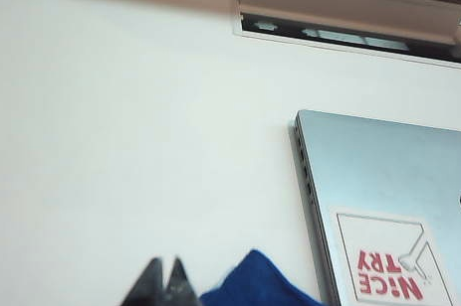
fingers closest to the blue rag or the laptop: the blue rag
